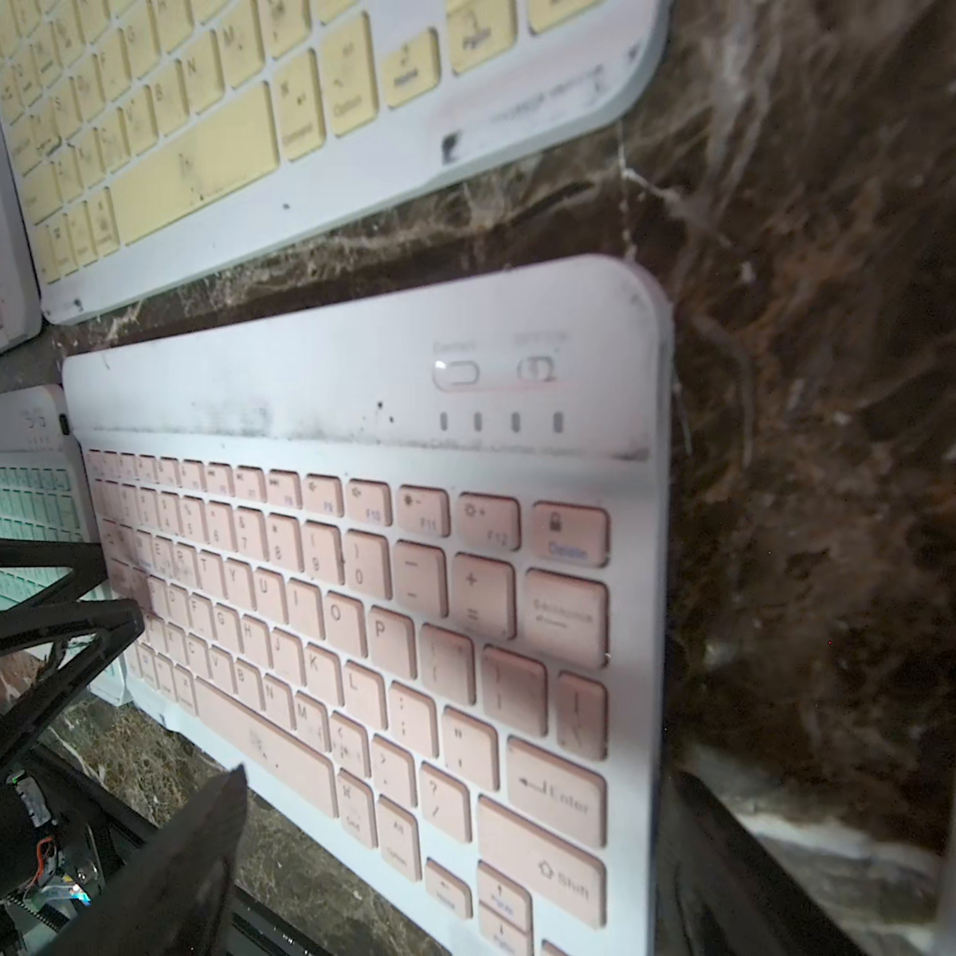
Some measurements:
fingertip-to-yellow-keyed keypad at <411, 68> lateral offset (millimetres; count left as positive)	8
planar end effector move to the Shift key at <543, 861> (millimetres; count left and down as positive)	-21, 29
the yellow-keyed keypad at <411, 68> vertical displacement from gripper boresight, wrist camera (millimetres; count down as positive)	-111
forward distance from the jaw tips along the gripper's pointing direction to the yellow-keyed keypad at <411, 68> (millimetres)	69
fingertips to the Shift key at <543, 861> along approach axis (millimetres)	7
